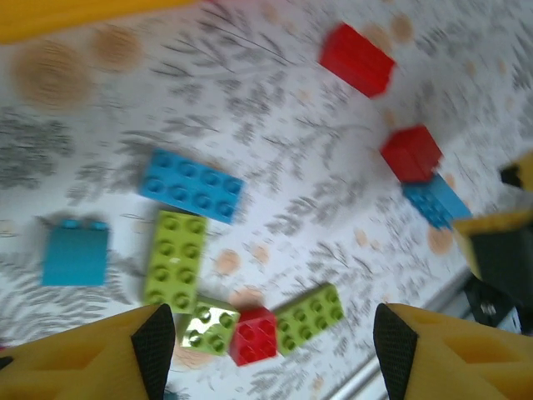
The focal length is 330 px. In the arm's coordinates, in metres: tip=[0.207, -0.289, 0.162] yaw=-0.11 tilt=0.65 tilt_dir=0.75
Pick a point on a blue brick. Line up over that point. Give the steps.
Blue brick: pixel (176, 181)
Spot straight below the gripper: (186, 260)
Offset right in the picture ≈ -0.006 m
Offset up in the picture ≈ 0.051 m
Picture right, in the arm's axes = (cos(yaw), sin(yaw)) = (cos(-0.11), sin(-0.11)) = (0.994, -0.110)
Picture up, in the arm's axes = (-sin(yaw), cos(yaw)) = (0.110, 0.994)
Move = offset right * picture right + offset up * picture up = -0.006 * (0.994, -0.110) + 0.051 * (0.110, 0.994) = (0.000, 0.051) m
Target = tip + move = (0.207, -0.289) + (0.000, 0.051) = (0.207, -0.238) m
Length of the move = sqrt(0.000^2 + 0.051^2) = 0.051 m
Lined up before moving (within 0.02 m)? 0.051 >= 0.02, so no
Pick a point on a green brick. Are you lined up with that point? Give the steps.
Green brick: pixel (315, 312)
Spot straight below the gripper: (186, 260)
Offset right in the picture ≈ 0.103 m
Offset up in the picture ≈ -0.050 m
Picture right, in the arm's axes = (cos(yaw), sin(yaw)) = (cos(-0.11), sin(-0.11)) = (0.994, -0.110)
Picture up, in the arm's axes = (-sin(yaw), cos(yaw)) = (0.110, 0.994)
Move = offset right * picture right + offset up * picture up = 0.103 * (0.994, -0.110) + (-0.050) * (0.110, 0.994) = (0.097, -0.061) m
Target = tip + move = (0.207, -0.289) + (0.097, -0.061) = (0.304, -0.350) m
Length of the move = sqrt(0.097^2 + (-0.061)^2) = 0.115 m
Lined up (within 0.02 m)? 0.115 >= 0.02, so no
